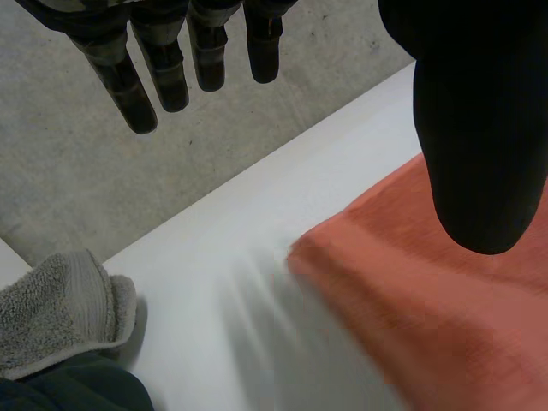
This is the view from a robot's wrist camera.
[request] More than 0.87 m between the camera and the spot at [326, 174]? (Y/N)
[reply] N
[request] Where along the depth axis is the spot at [123, 328], counting from the camera? (in meters) Round it.
[reply] 0.29 m
[request] Which is nearer to us in this shot, the spot at [305, 233] or the spot at [72, 181]?
[reply] the spot at [305, 233]
[request] Does the spot at [119, 373] appear deeper in the image than the spot at [390, 88]? (Y/N)
[reply] N
[request] please estimate depth for the spot at [1, 233]
(in meters) Round it.
[reply] 0.57 m
